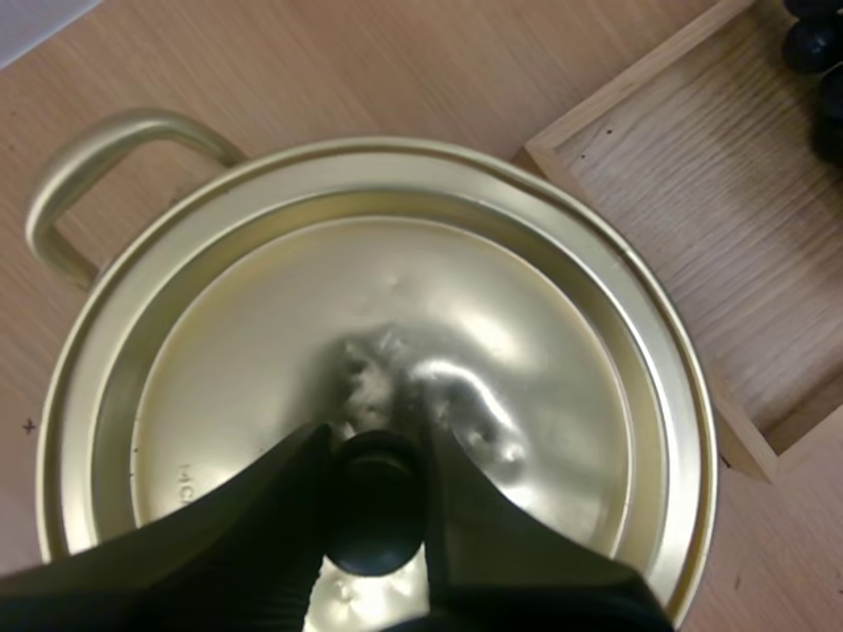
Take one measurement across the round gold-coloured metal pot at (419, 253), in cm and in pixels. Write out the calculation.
Physical span ~ 16.6 cm
Edges: (71, 331), (707, 396)
Span in the image = sqrt((707 - 71)**2 + (396 - 331)**2) = 639 px
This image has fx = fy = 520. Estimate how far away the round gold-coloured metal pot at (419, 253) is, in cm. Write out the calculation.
Depth = focal length * physical span / span in the image = 520 * 16.6 / 639 = 13.5 cm
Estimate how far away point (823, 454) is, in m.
0.220
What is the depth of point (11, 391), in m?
0.196
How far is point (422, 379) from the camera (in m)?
0.140
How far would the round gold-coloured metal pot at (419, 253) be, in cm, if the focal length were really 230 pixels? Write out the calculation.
Depth = focal length * physical span / span in the image = 230 * 16.6 / 639 = 6.0 cm
